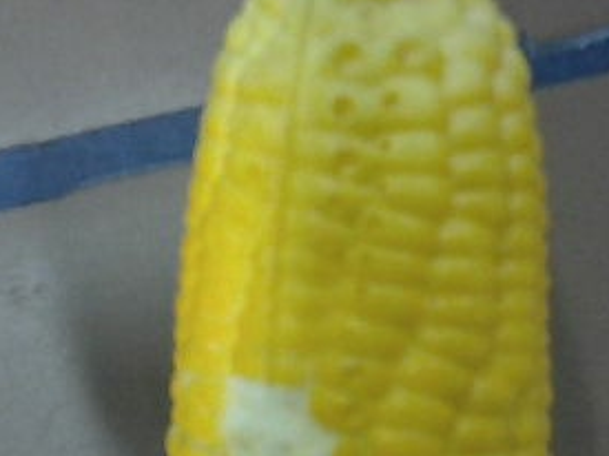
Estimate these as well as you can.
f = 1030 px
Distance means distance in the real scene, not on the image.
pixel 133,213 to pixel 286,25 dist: 7.6 cm
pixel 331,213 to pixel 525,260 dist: 2.3 cm
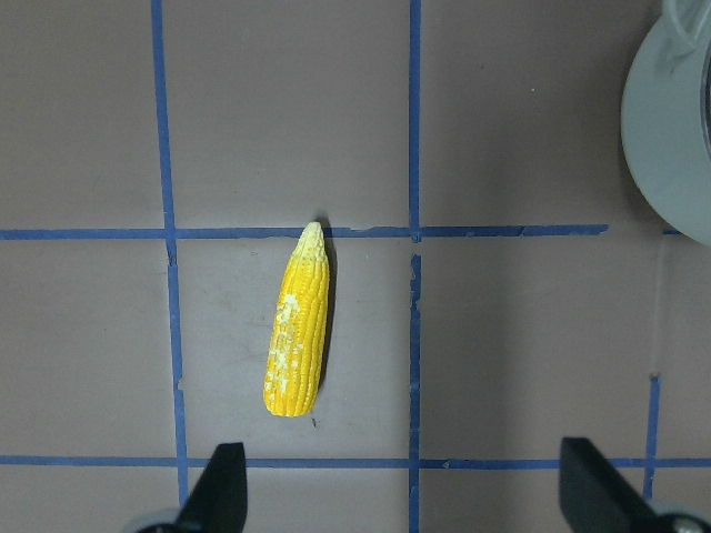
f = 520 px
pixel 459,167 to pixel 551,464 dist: 31.6 cm
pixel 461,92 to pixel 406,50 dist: 6.4 cm
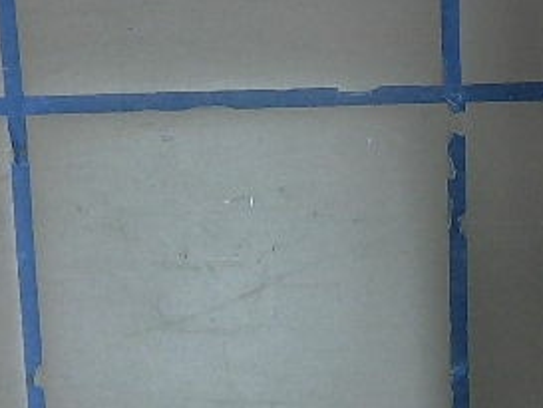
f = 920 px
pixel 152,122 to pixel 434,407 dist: 22.3 cm
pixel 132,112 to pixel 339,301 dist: 15.4 cm
